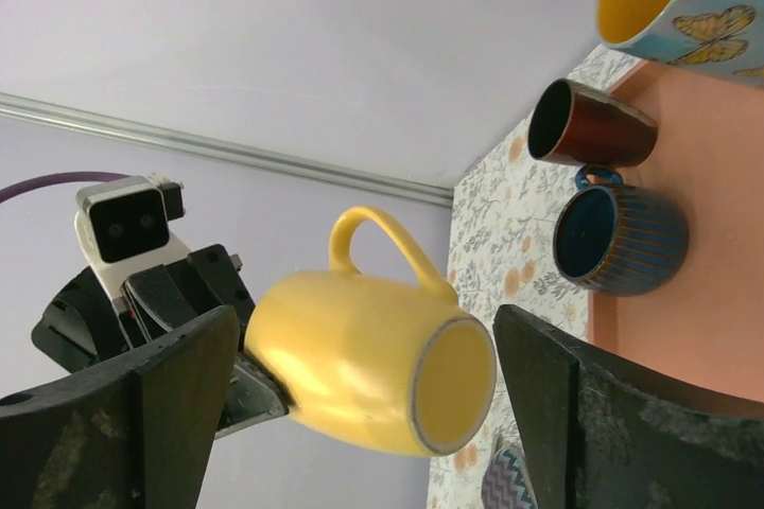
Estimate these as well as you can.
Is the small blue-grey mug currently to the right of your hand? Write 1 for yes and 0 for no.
1
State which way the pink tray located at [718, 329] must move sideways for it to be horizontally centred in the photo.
left
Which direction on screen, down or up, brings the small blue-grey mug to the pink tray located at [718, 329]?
down
